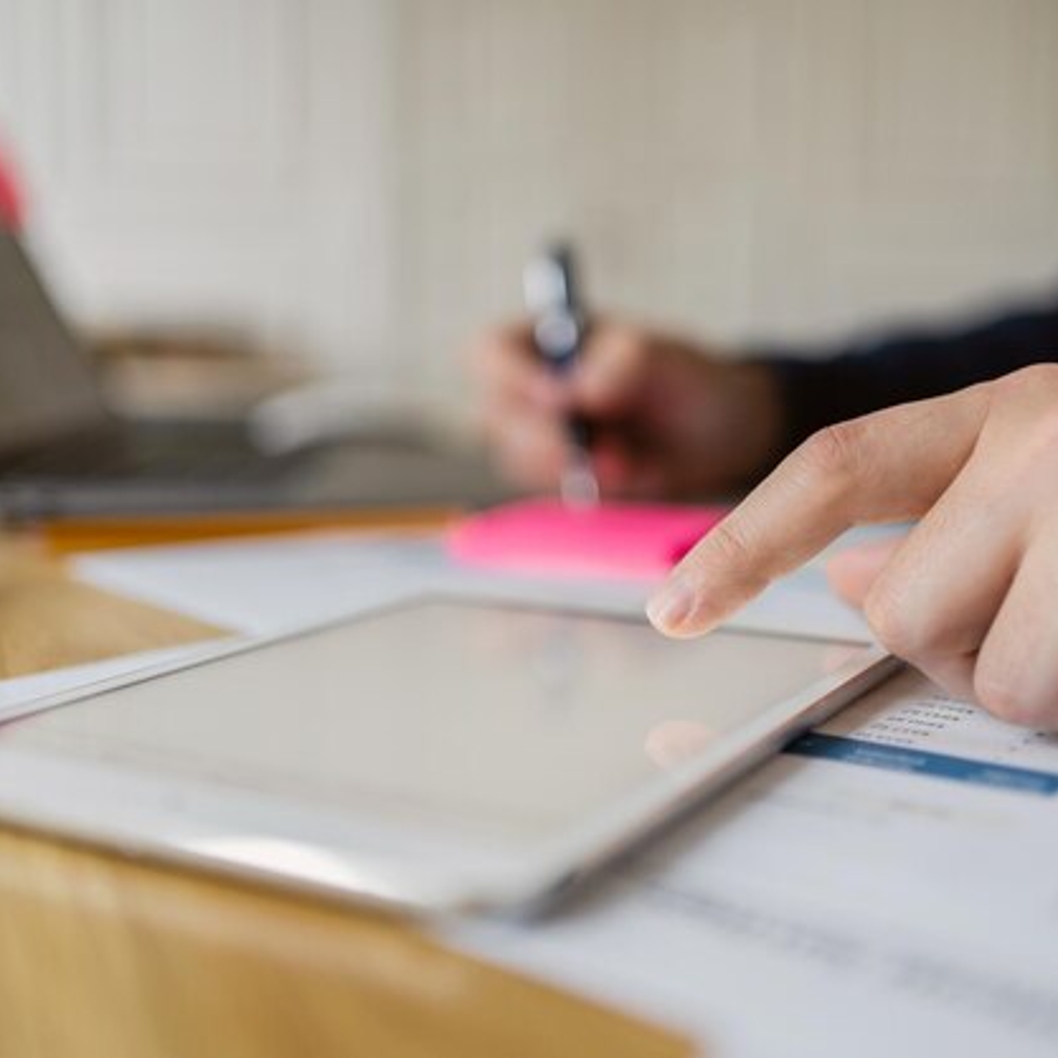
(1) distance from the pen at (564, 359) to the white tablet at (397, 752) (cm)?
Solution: 32.2 centimetres.
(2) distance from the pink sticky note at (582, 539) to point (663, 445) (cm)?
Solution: 15.9 centimetres.
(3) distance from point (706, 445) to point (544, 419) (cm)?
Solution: 6.3 centimetres.
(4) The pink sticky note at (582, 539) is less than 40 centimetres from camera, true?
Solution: Nope.
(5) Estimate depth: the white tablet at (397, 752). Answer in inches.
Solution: 16.5 inches.
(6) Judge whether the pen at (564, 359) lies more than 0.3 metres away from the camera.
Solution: Yep.
